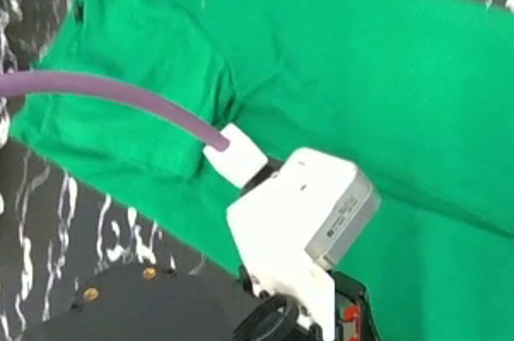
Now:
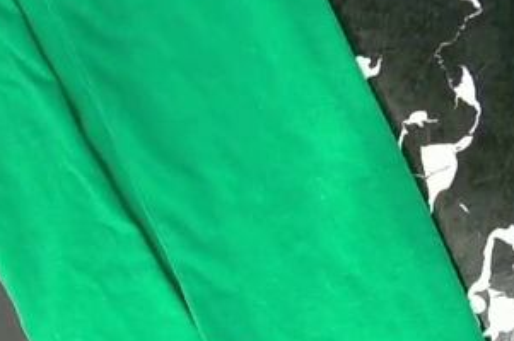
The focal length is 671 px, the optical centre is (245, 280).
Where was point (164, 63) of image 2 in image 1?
hidden
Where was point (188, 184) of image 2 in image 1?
hidden
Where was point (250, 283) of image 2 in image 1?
out of view
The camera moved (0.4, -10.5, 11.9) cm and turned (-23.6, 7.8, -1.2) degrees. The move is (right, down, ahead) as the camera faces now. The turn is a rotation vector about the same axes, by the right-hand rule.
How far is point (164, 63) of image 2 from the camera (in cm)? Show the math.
Same point in image 1: hidden, so can't triangulate
Depth ≈ 28.3 cm
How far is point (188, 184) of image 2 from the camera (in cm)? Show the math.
Same point in image 1: hidden, so can't triangulate
Depth ≈ 29.5 cm
